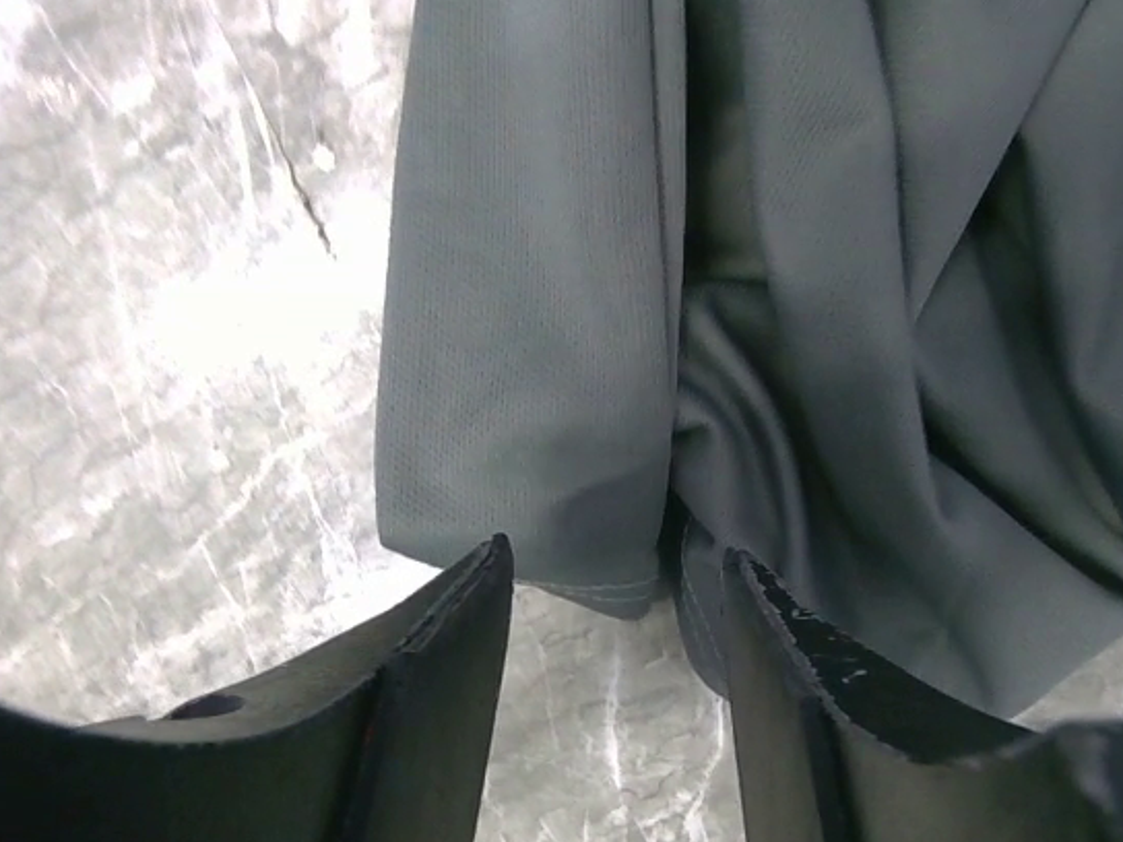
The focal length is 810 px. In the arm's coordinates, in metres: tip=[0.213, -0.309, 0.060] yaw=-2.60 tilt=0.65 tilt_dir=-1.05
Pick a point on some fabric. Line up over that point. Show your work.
Fabric: pixel (890, 281)
Going straight down, the gripper lands at: (618, 532)
Error right in the picture ≈ 0.050 m
Error up in the picture ≈ 0.052 m
Picture right, in the arm's axes = (cos(yaw), sin(yaw)) = (cos(-2.60), sin(-2.60)) = (-0.857, -0.516)
Picture up, in the arm's axes = (-sin(yaw), cos(yaw)) = (0.516, -0.857)
Move = error right · picture right + error up · picture up = 0.050 · (-0.857, -0.516) + 0.052 · (0.516, -0.857) = (-0.016, -0.070) m
Goal = tip + move = (0.213, -0.309) + (-0.016, -0.070) = (0.197, -0.379) m
Distance to move = √((-0.016)² + (-0.070)²) = 0.072 m
Already lined up (within 0.02 m)? 0.072 ≥ 0.02, so no
